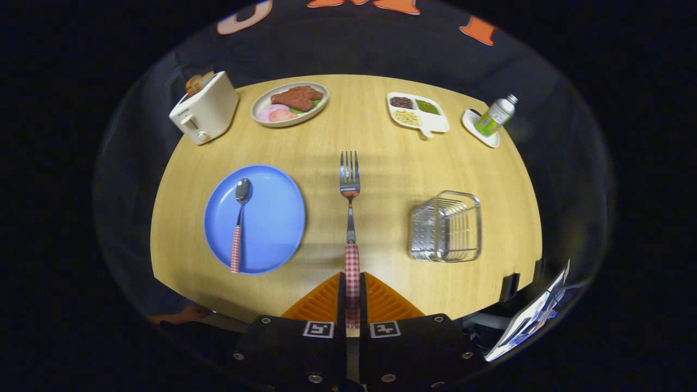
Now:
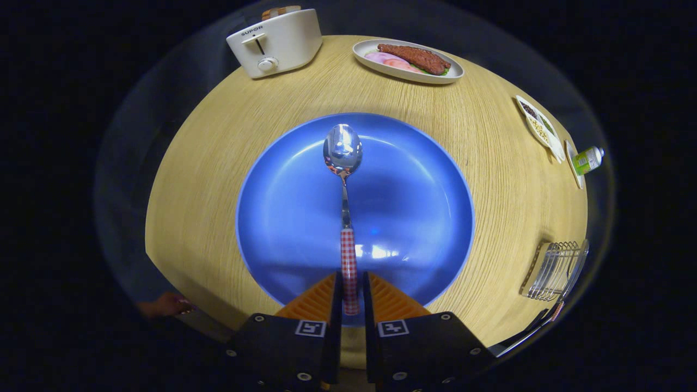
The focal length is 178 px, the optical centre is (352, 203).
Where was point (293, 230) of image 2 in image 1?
[231, 232]
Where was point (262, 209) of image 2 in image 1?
[216, 225]
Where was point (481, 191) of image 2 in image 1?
[328, 188]
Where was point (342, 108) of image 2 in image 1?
[245, 162]
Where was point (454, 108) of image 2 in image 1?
[314, 136]
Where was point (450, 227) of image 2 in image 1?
[300, 214]
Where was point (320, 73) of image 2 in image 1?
[234, 136]
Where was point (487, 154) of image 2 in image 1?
[336, 162]
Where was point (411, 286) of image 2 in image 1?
[289, 251]
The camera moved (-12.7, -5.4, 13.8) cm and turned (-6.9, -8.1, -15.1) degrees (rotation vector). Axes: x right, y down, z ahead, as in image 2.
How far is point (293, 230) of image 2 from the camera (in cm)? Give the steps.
In image 1: (231, 232)
Lens distortion: too large to triangulate
Depth by eye ≈ 15.0 cm
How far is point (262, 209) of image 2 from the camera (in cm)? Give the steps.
In image 1: (216, 225)
Lens distortion: too large to triangulate
Depth by eye ≈ 14.8 cm
